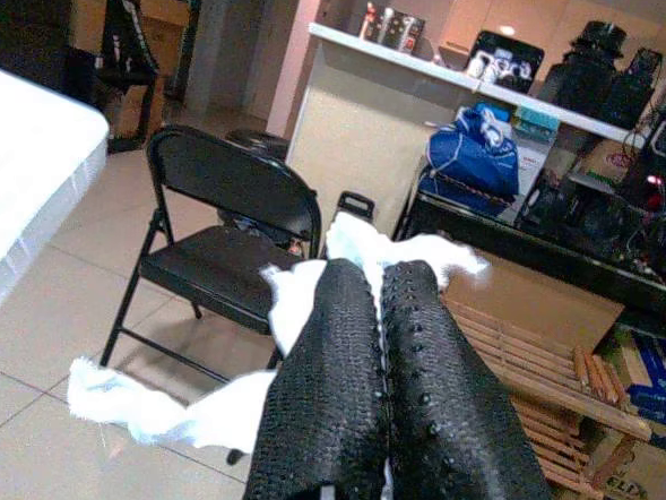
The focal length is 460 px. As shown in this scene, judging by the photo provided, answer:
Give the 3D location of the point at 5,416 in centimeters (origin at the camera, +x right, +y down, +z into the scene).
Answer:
(-69.6, 35.4, 99.7)

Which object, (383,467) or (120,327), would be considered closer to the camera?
(383,467)

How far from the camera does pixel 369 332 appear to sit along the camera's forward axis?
69mm

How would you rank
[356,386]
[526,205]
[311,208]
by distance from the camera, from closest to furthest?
1. [356,386]
2. [311,208]
3. [526,205]

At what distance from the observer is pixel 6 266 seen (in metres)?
0.189

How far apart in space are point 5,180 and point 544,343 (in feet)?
3.711

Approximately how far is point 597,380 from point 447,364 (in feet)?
3.491

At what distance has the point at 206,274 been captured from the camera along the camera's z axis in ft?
3.433

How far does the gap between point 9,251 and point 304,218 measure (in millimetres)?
742

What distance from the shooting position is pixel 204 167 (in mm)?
923

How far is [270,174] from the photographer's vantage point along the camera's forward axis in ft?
2.875

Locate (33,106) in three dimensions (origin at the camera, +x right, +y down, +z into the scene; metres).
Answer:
(-0.134, -0.064, 0.206)

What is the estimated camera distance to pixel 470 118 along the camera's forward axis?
1.406 metres

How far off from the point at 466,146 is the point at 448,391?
135.2 centimetres

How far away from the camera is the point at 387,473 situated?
0.065 meters

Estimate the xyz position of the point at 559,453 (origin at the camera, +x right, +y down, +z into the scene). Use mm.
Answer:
(505, 452, 1024)

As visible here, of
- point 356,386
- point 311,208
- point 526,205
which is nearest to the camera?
point 356,386

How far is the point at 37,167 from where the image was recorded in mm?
196

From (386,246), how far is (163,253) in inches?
41.54

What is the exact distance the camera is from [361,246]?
0.310 ft

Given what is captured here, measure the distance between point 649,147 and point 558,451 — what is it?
0.871m

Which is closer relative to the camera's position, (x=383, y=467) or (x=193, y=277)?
(x=383, y=467)

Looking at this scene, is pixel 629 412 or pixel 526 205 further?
pixel 526 205
